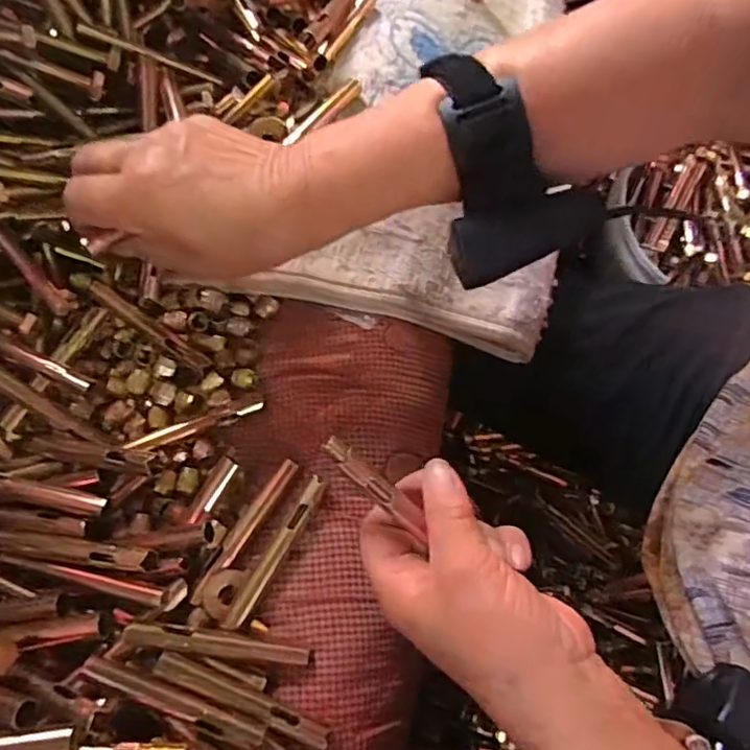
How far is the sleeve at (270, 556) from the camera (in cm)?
30.9
